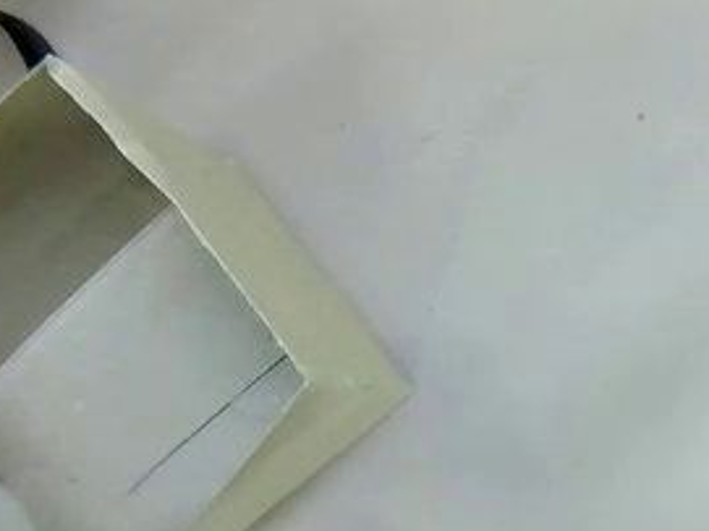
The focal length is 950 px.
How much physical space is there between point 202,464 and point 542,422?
0.301 ft

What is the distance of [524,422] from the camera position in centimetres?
23.1

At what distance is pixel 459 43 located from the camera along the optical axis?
25.4cm

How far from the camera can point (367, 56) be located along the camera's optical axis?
260 millimetres

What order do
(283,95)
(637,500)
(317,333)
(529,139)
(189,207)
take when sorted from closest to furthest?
(189,207) < (317,333) < (637,500) < (529,139) < (283,95)

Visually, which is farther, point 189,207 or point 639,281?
point 639,281

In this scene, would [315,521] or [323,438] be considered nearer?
[323,438]

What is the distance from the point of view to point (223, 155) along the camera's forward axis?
265 mm

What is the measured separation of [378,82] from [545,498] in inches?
4.71

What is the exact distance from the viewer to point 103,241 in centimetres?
26.1

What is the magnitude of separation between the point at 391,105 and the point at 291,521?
0.374 feet

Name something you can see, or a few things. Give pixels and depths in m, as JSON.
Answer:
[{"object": "carrier", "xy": [48, 404], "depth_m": 0.266}]

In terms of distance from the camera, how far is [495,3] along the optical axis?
0.833 ft

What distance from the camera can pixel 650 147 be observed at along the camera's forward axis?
0.774 feet

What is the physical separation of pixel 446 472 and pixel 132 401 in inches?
3.55

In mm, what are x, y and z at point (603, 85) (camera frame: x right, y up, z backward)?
(64, 49, -242)

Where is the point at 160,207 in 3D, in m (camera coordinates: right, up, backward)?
(-0.055, 0.017, -0.266)

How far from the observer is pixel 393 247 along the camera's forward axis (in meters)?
0.248
